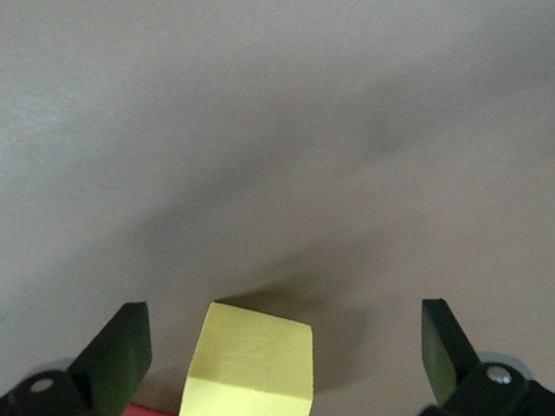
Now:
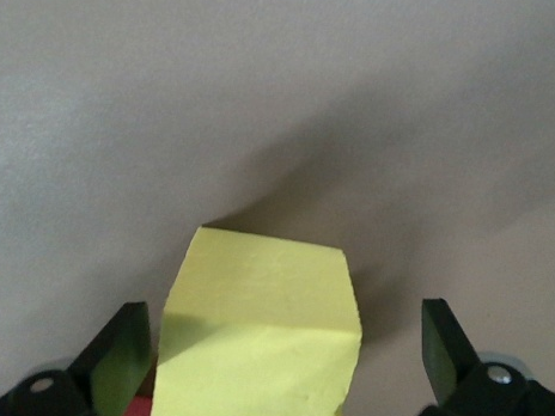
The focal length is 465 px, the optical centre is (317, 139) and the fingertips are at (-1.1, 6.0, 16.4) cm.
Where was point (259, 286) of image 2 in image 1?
[250, 357]
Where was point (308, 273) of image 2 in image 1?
[284, 347]
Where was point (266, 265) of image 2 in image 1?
[256, 339]
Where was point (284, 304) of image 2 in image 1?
[264, 373]
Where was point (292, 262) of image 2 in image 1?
[274, 336]
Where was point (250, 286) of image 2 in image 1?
[244, 357]
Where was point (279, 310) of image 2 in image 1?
[261, 378]
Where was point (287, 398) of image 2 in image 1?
out of view
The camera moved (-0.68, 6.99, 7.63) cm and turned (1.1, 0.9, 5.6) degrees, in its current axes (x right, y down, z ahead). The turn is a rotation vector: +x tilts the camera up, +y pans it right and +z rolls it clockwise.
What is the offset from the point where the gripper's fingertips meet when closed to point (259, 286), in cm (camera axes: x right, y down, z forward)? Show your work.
Match in image 1: (250, 357)
Lens distortion: small
With the camera's turn undone = (250, 357) rotated by (-1.1, -0.9, -5.6) degrees = (264, 374)
Parallax in y = 374 - 286 = 88 px
Pixels from centre = 374 - 139 = 235 px
Depth = (focal length * move down - pixels from centre * move ahead) / parallax = (465 * 6.99 - 235 * 7.63) / 88 = (3250.35 - 1793.05) / 88 = 1457.3 / 88 = 16.6 cm
Right of the camera = (x - centre x) * depth / focal length = (259 - 317) * 16.6 / 465 = -2.1 cm
Down from the camera = (y - centre y) * depth / focal length = (286 - 139) * 16.6 / 465 = 5.2 cm
Offset = (right, down, depth) - fingertips = (-2.1, 5.2, 16.6) - (-1.1, 6.0, 16.4) = (-1.0, -0.8, 0.2) cm
Between the fingers? yes
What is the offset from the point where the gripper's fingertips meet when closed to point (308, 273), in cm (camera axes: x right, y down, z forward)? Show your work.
Match in image 1: (284, 347)
Lens distortion: small
With the camera's turn undone = (284, 347) rotated by (-1.1, -0.9, -5.6) degrees = (297, 361)
Parallax in y = 361 - 273 = 88 px
Pixels from centre = 361 - 139 = 222 px
Depth = (focal length * move down - pixels from centre * move ahead) / parallax = (465 * 6.99 - 222 * 7.63) / 88 = (3250.35 - 1693.86) / 88 = 1556.49 / 88 = 17.7 cm
Right of the camera = (x - centre x) * depth / focal length = (308 - 317) * 17.7 / 465 = -0.3 cm
Down from the camera = (y - centre y) * depth / focal length = (273 - 139) * 17.7 / 465 = 5.1 cm
Offset = (right, down, depth) - fingertips = (-0.3, 5.1, 17.7) - (-1.1, 6.0, 16.4) = (0.8, -0.9, 1.3) cm
Between the fingers? maybe
